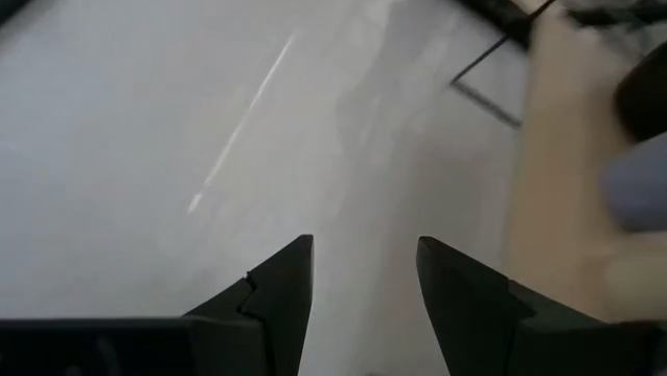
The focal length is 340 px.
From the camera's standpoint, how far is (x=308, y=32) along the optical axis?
41.4 cm

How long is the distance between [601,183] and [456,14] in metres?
0.360

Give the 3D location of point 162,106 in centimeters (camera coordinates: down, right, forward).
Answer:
(-7.8, -16.3, 32.4)

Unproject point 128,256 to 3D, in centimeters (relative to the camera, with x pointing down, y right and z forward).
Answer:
(5.6, -16.9, 27.8)

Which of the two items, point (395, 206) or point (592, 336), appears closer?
point (592, 336)

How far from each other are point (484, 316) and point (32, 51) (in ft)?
1.312

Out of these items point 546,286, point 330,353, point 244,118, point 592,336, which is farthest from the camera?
point 244,118

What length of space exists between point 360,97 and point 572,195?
0.800 ft

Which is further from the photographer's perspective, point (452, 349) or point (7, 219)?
point (7, 219)

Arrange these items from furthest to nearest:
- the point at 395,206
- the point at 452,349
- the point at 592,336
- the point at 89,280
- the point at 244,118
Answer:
the point at 395,206 > the point at 244,118 > the point at 89,280 > the point at 452,349 > the point at 592,336

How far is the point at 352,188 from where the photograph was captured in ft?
1.226

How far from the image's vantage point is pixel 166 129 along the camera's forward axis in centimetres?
31.9

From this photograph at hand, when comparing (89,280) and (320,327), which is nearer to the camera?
(89,280)

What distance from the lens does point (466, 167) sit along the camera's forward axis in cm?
44.4

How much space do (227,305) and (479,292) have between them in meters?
0.050

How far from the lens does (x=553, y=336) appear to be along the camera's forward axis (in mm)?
49

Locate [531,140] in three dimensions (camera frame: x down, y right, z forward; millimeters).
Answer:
(-39, 166, 281)

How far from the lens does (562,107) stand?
309mm

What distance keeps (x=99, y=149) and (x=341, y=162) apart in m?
0.228

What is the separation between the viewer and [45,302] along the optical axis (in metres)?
0.250

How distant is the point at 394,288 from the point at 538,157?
186 millimetres

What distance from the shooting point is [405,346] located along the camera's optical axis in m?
0.343

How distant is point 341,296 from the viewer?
334mm
